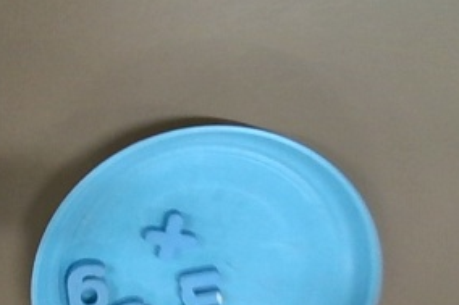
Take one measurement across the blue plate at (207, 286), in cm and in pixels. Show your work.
True size ~ 19.6 cm
Edge pixels: (33, 279), (380, 279)
Size in the image = 380 - 33 = 347 px
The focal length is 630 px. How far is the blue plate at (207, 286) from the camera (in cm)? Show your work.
Depth = focal length * true size / size in the image = 630 * 19.6 / 347 = 35.6 cm
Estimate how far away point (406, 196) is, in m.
0.36
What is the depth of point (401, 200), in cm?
36.1
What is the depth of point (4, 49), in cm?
31.3
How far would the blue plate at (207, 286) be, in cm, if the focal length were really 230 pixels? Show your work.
Depth = focal length * true size / size in the image = 230 * 19.6 / 347 = 13.0 cm
